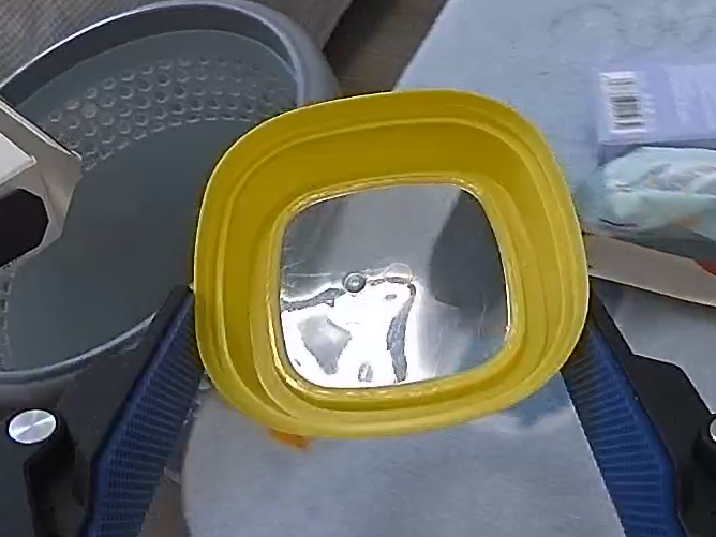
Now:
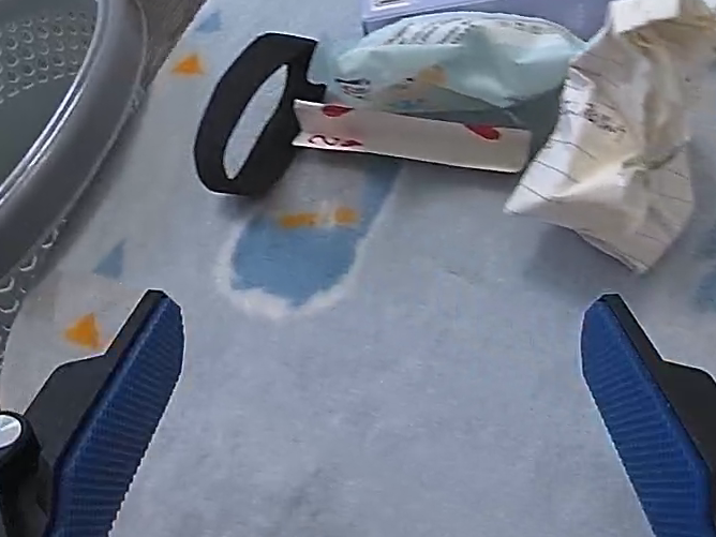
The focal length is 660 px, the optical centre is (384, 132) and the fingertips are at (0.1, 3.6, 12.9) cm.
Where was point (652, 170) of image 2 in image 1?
out of view
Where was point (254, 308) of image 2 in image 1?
[483, 423]
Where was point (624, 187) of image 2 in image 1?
out of view
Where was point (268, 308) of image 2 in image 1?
[499, 424]
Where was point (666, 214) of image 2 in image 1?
out of view
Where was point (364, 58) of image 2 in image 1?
[636, 204]
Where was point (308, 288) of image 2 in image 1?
[538, 408]
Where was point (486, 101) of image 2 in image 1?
out of view
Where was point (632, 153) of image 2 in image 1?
out of view
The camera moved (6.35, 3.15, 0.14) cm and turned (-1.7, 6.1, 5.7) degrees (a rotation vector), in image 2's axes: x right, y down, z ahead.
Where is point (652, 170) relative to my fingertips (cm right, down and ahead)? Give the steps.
Same point in image 1: out of view, so can't triangulate
Depth: about 18.6 cm
Right of the camera: about 8.0 cm
Down from the camera: about 1.2 cm
From the fingertips = (right, down, depth) - fingertips = (8.0, 1.2, 18.6) - (0.1, 3.6, 12.9) = (7.9, -2.4, 5.7) cm
Is that point where the fingertips would close? no
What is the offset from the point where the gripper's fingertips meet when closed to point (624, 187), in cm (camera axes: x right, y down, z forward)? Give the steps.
Same point in image 1: out of view, so can't triangulate
Depth: about 15.8 cm
Right of the camera: about 6.0 cm
Down from the camera: about 1.4 cm
From the fingertips = (right, down, depth) - fingertips = (6.0, 1.4, 15.8) - (0.1, 3.6, 12.9) = (5.9, -2.2, 2.9) cm
Is that point where the fingertips would close? no
